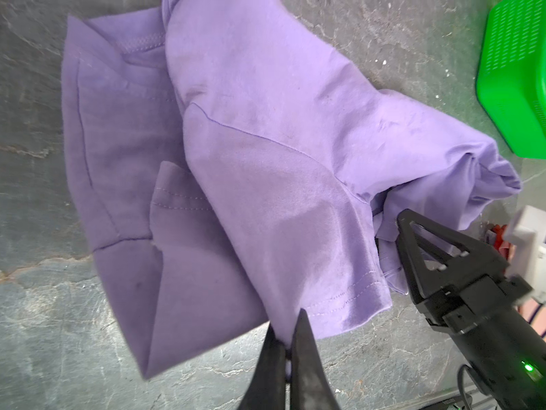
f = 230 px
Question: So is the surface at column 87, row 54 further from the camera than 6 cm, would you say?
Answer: yes

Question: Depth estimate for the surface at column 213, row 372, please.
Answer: about 20 cm

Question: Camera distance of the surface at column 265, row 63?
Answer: about 17 cm

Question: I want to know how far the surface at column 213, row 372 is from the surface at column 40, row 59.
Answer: about 23 cm

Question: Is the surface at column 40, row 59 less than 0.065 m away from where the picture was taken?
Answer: no

